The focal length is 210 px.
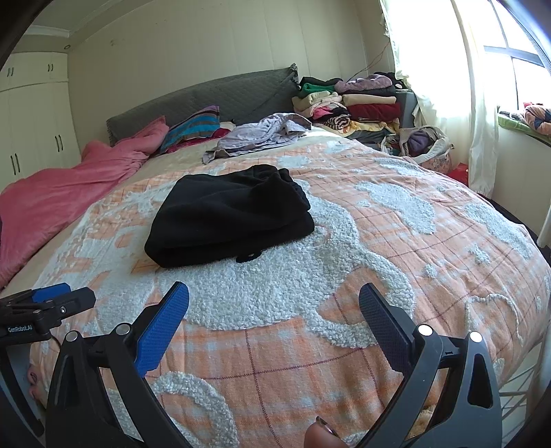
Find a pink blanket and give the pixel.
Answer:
(62, 193)

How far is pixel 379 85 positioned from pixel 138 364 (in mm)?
2074

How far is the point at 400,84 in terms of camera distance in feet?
4.53

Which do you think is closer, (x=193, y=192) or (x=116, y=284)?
(x=116, y=284)

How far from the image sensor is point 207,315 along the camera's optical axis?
6.66 inches

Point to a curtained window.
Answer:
(444,69)

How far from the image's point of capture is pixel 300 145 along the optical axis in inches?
31.53

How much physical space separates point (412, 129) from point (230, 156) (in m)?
1.34

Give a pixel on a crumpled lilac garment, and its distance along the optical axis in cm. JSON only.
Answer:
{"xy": [262, 133], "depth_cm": 85.8}

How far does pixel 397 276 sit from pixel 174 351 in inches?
8.02

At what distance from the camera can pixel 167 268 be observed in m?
0.23

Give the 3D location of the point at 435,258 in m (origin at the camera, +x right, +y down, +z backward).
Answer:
(0.171, 0.034, -0.175)

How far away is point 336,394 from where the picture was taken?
10.0 cm

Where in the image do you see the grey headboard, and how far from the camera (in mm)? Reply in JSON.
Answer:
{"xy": [207, 100], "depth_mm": 1755}

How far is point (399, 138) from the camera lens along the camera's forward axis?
1234 mm

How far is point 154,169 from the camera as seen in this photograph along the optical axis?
0.99m

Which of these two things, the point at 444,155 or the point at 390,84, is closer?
the point at 444,155

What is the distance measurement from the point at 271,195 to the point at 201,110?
6.134ft

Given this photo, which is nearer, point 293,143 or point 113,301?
point 113,301

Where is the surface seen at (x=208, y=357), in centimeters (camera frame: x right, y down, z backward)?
(-5.0, 10.0, -13.4)

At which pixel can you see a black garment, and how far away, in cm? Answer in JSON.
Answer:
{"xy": [227, 217], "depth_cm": 22.0}

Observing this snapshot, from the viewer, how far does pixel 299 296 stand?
175 mm
